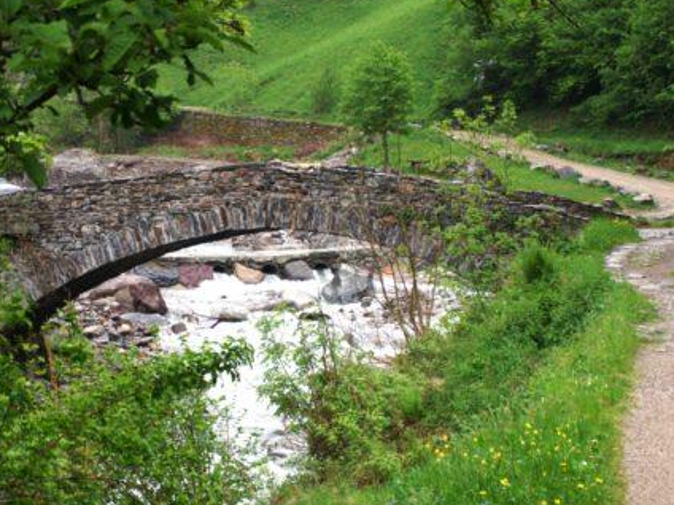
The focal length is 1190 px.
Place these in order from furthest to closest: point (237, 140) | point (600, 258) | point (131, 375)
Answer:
1. point (237, 140)
2. point (600, 258)
3. point (131, 375)

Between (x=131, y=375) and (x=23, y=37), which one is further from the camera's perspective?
(x=131, y=375)

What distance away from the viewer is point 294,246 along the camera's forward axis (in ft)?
95.8

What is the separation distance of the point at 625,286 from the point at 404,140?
65.4 ft

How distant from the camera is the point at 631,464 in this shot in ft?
24.9

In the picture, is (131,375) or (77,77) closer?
(77,77)

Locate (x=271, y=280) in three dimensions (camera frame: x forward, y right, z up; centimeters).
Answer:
(2643, -148, -61)

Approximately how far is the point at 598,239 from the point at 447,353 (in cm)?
600

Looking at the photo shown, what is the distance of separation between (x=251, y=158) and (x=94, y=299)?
54.8ft

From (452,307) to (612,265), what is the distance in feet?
7.43

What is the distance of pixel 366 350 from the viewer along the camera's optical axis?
16427 millimetres

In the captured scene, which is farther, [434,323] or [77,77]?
[434,323]

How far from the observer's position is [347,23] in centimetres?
5674

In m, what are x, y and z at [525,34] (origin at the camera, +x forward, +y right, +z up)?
(35.76, 5.61, 6.56)

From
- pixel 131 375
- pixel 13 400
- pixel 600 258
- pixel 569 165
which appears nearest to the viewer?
pixel 13 400

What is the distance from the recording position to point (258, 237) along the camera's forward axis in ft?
98.5

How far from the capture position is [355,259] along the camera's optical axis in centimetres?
2319

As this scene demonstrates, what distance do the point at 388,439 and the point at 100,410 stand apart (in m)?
6.51

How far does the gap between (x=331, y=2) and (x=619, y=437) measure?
2124 inches

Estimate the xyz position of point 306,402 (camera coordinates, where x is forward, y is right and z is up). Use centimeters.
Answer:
(1311, -35, -164)

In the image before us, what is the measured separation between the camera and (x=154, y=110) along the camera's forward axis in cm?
291

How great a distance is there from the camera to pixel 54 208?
58.6ft

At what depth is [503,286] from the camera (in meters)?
16.3
